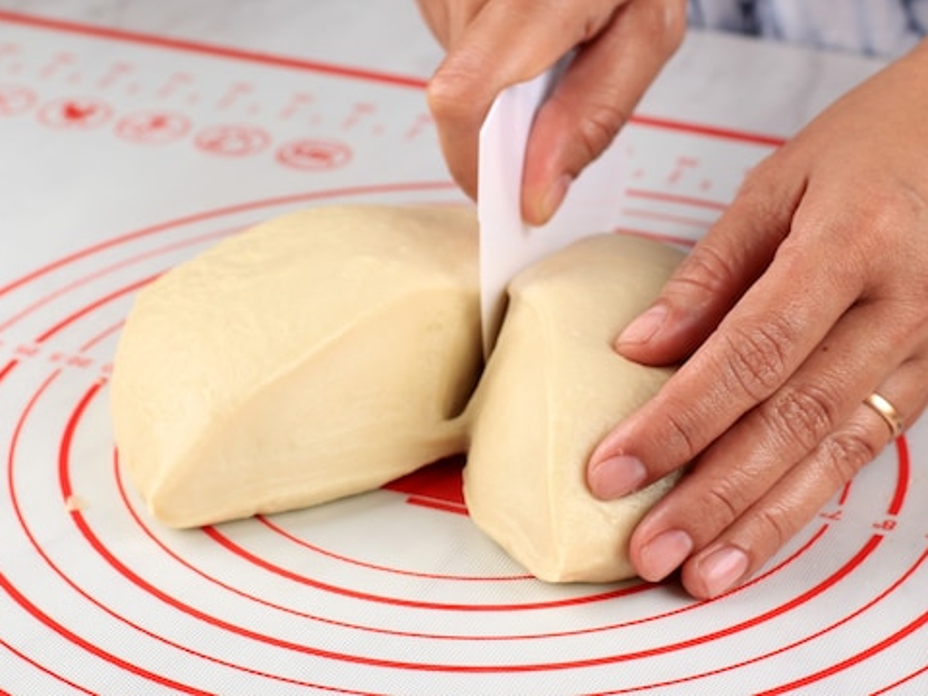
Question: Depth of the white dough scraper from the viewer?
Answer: 62.1 centimeters

